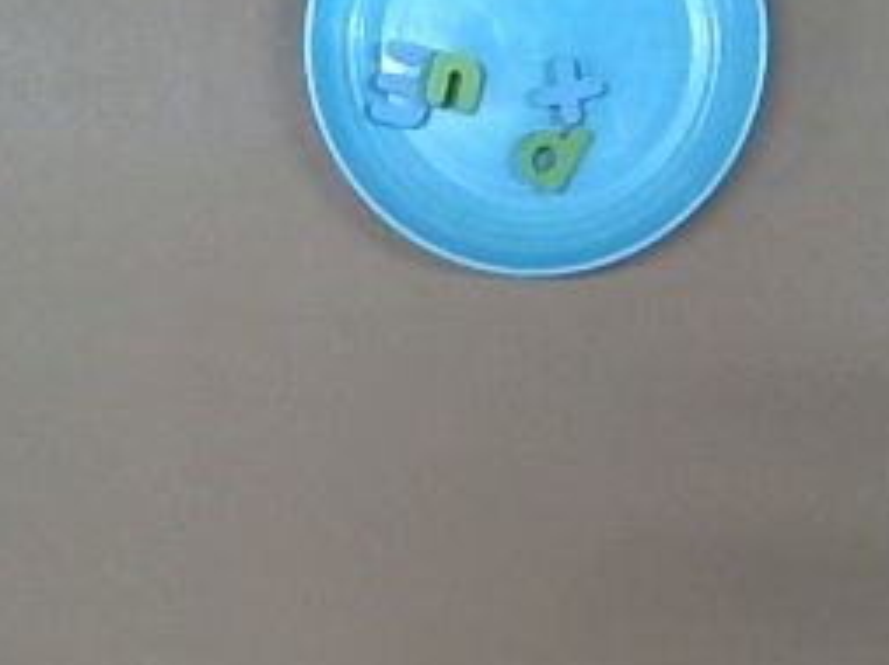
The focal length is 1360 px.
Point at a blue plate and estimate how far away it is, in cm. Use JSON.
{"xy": [540, 12], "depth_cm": 59.8}
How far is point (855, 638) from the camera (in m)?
0.637
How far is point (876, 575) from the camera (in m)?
0.633
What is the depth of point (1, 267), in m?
0.624
